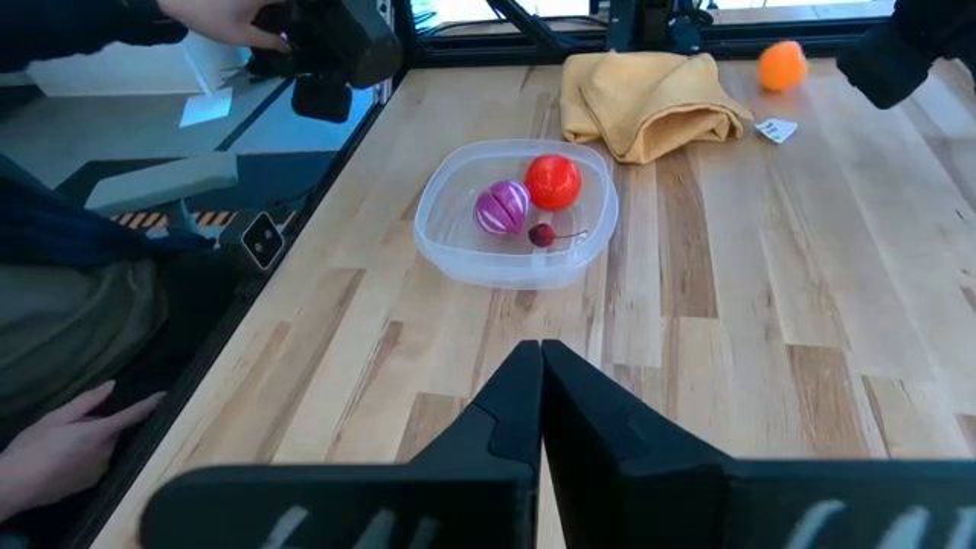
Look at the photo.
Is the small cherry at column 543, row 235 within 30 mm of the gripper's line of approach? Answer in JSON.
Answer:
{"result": false}
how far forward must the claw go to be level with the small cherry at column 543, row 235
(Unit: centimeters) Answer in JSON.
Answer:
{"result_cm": 33.6}
